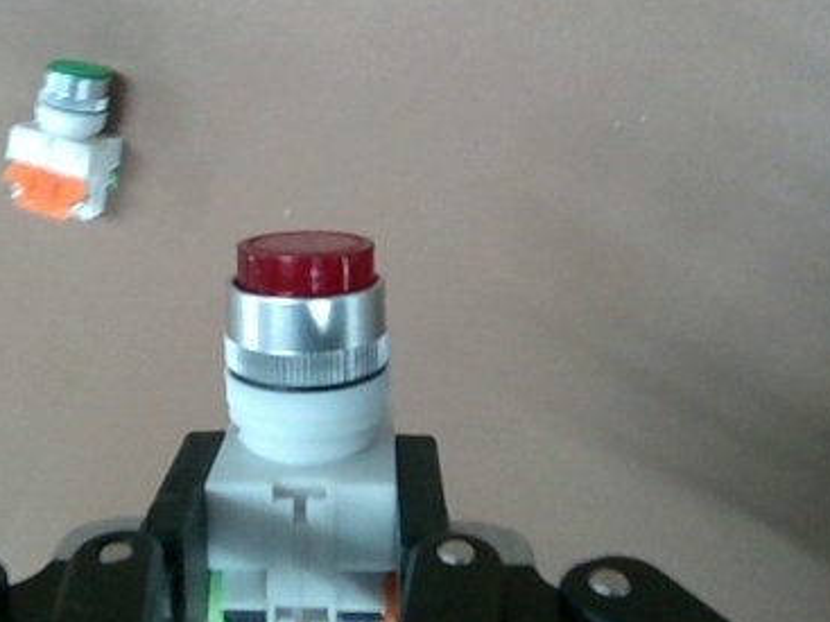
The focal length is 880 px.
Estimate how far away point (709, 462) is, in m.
0.360
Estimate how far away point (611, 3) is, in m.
0.328
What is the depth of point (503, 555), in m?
0.128
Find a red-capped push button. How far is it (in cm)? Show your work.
Position in the image: (288, 263)
Edge pixels: (238, 264), (374, 264)
Size in the image = 374 − 238 = 136 px
Actual size ≈ 2.2 cm
Depth = focal length × actual size ÷ size in the image = 880 × 2.2 ÷ 136 = 14.2 cm
